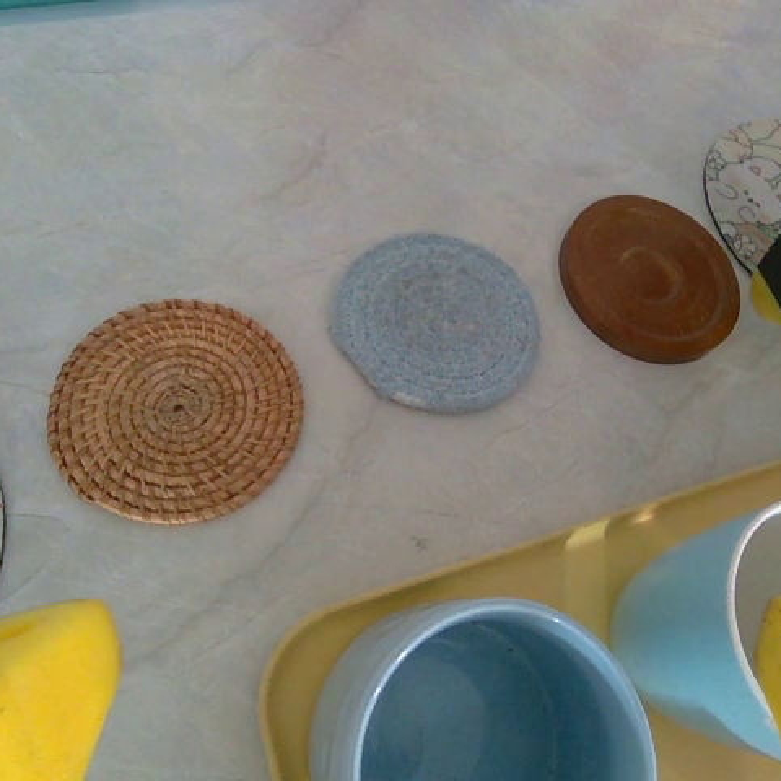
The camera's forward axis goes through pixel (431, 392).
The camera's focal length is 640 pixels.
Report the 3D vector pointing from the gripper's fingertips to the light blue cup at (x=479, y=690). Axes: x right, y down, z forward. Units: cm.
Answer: (1.8, 8.5, 16.4)
